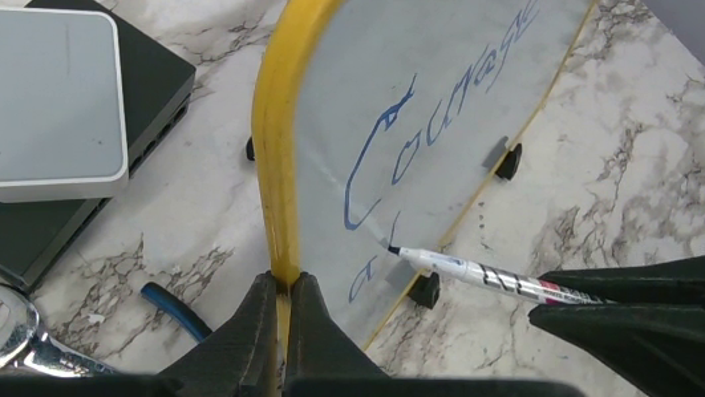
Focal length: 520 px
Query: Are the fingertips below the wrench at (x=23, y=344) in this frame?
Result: no
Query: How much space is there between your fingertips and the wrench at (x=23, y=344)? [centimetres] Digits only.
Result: 21.0
